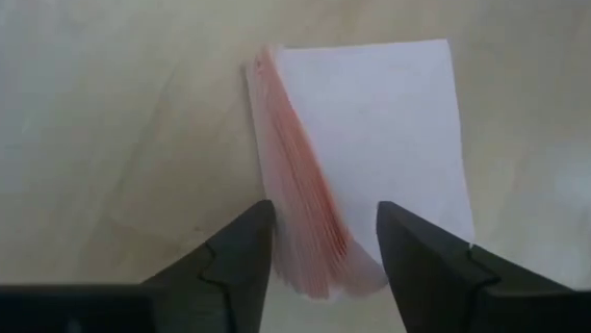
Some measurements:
<question>Tell me: the spot at pixel x=504, y=77 or the spot at pixel x=116, y=248, which is nearer the camera?</question>
<answer>the spot at pixel x=116, y=248</answer>
<question>Tell me how far it is between the spot at pixel x=236, y=309 and the spot at pixel x=504, y=77.</question>
<answer>13.7 cm</answer>
<question>Length of the straight line joining the spot at pixel x=434, y=176 and the spot at pixel x=185, y=62?</question>
<answer>9.8 cm</answer>
<question>Which is closer to the camera if you compare the spot at pixel x=236, y=309 and the spot at pixel x=185, y=62?</question>
<answer>the spot at pixel x=236, y=309</answer>
